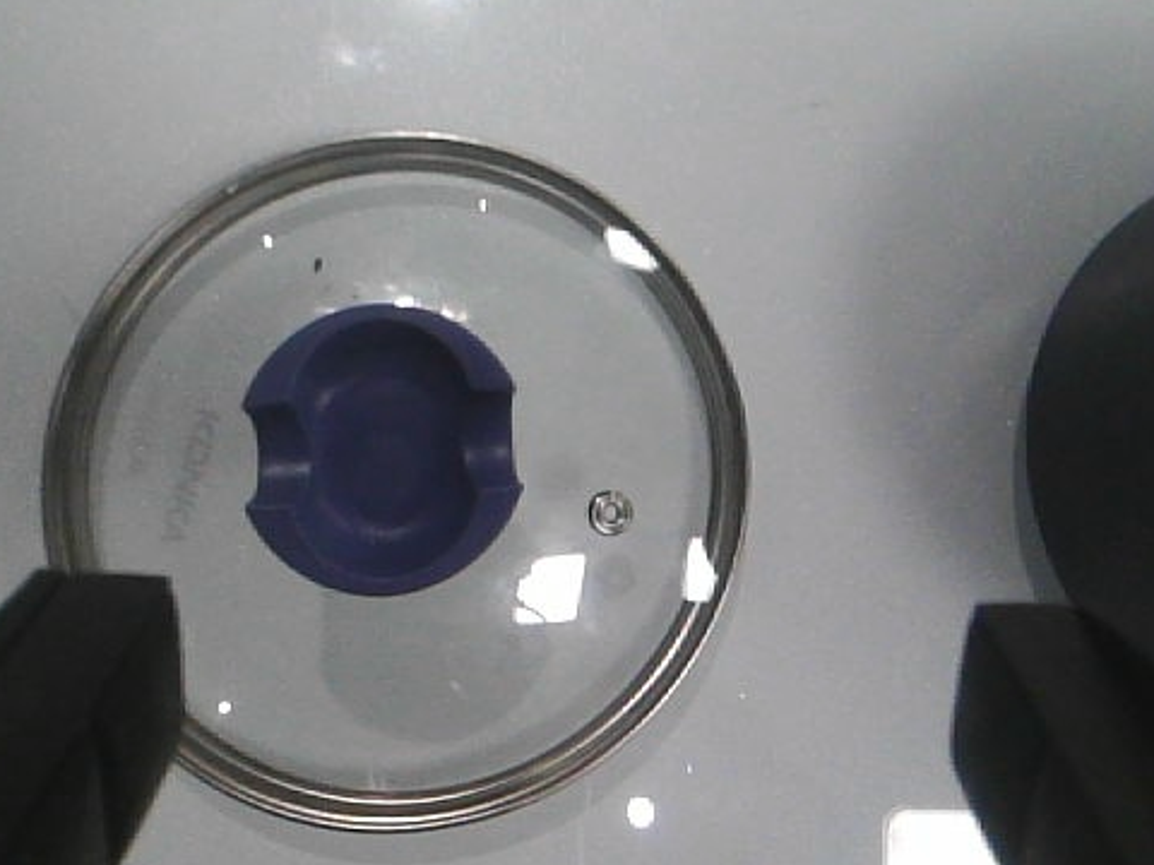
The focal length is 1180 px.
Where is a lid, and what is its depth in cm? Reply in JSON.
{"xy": [400, 400], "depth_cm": 25.5}
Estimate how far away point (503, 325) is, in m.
0.309
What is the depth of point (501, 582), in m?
0.300
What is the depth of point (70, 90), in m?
0.313
